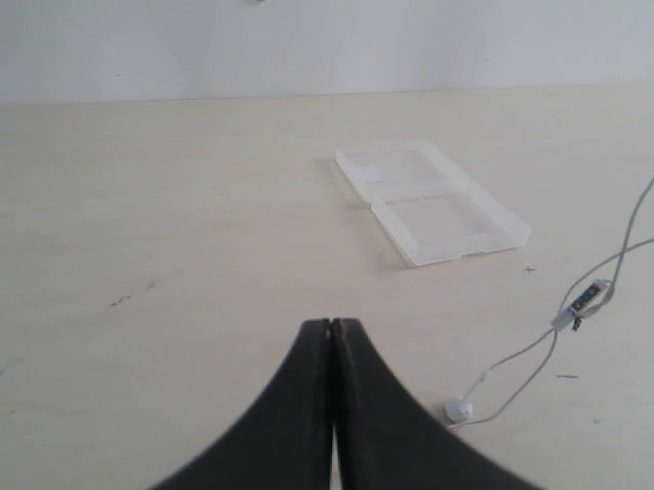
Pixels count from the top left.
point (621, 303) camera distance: 39.5 cm
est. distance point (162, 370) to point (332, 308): 12.2 cm
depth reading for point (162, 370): 31.4 cm
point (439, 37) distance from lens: 69.5 cm
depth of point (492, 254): 43.3 cm
